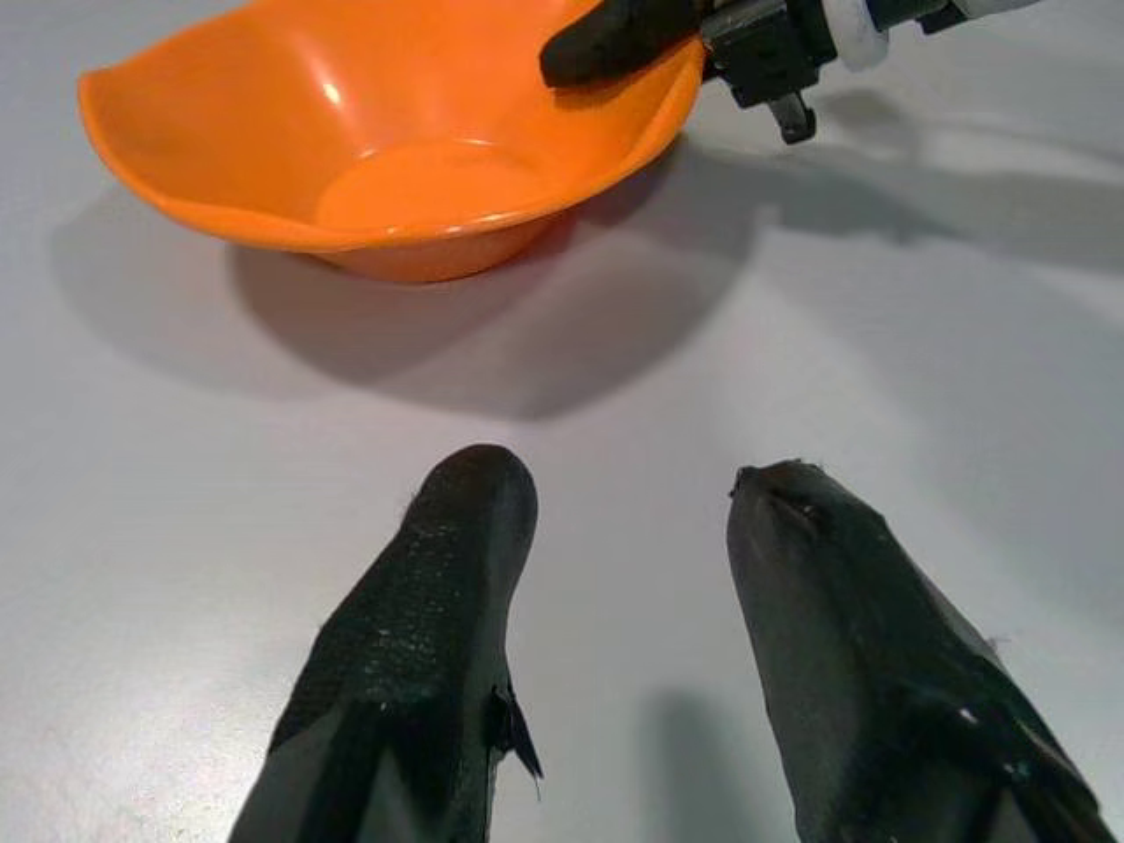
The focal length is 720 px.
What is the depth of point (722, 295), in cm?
23.2
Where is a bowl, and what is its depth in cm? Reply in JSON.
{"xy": [389, 143], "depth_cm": 29.9}
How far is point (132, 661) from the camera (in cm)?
16.2
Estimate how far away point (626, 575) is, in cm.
17.0
